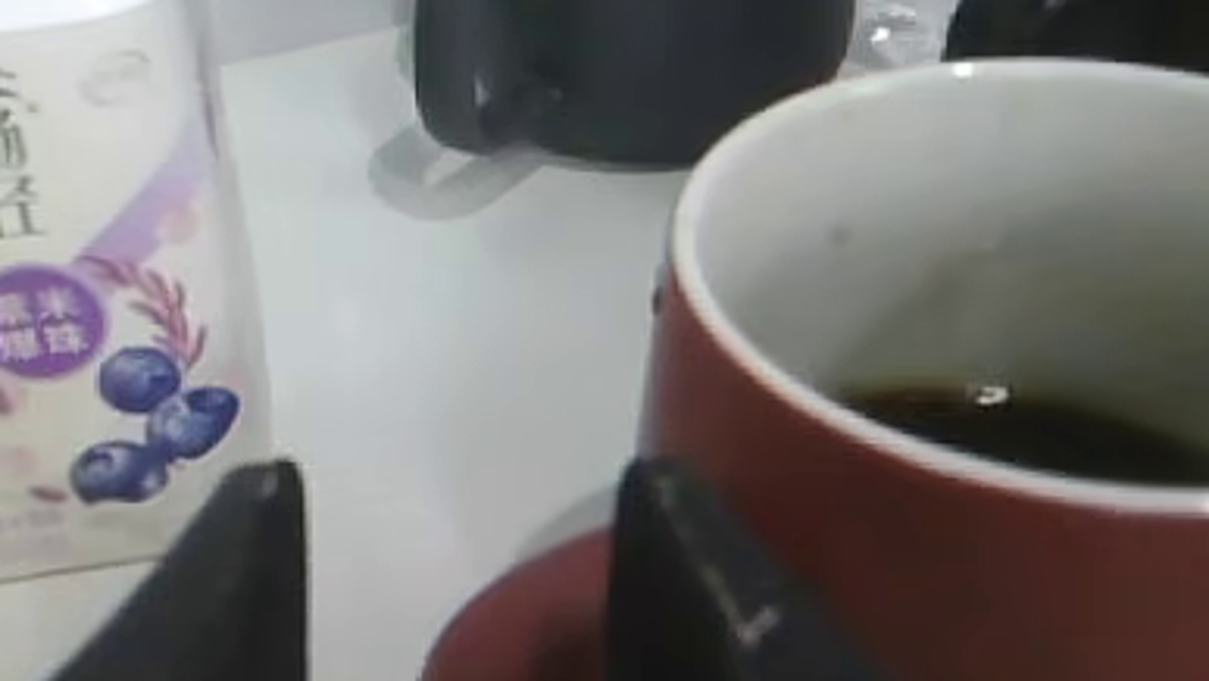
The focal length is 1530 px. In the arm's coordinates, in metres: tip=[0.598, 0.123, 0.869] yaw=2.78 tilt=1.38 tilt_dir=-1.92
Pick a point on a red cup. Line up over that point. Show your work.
Red cup: pixel (1038, 492)
Where the gripper would land: (456, 671)
Error right in the picture ≈ 0.040 m
Error up in the picture ≈ -0.009 m (measured parallel to the ground, though from here the point appears above the landing spot)
Picture right, in the arm's axes = (cos(yaw), sin(yaw)) = (cos(2.78), sin(2.78)) = (-0.935, 0.354)
Picture up, in the arm's axes = (-sin(yaw), cos(yaw)) = (-0.354, -0.935)
Move = error right × picture right + error up × picture up = 0.040 × (-0.935, 0.354) + (-0.009) × (-0.354, -0.935) = (-0.034, 0.023) m
Target = tip + move = (0.598, 0.123) + (-0.034, 0.023) = (0.564, 0.146) m
Length of the move = √((-0.034)² + 0.023²) = 0.041 m
Lined up to begin with (within 0.02 m)? 0.041 ≥ 0.02, so no
